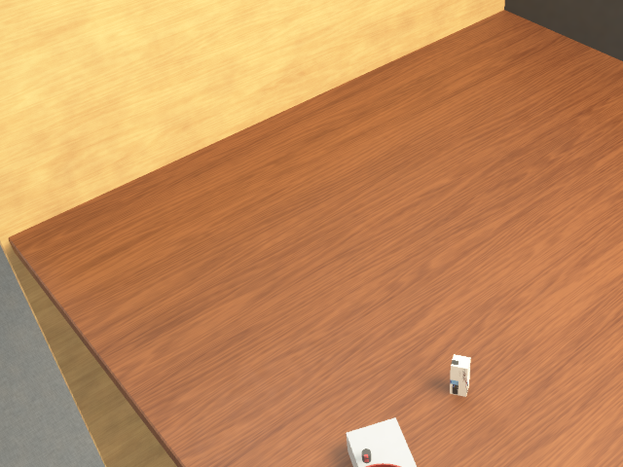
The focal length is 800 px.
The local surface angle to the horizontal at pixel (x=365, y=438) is 0°.
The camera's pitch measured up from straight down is 49°.
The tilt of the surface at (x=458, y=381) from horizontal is 90°.
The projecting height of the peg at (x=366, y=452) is 1 cm.
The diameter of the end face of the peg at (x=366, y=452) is 1 cm.
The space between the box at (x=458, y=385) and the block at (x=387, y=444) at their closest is 8 cm.
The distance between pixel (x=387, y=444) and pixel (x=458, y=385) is 12 cm.
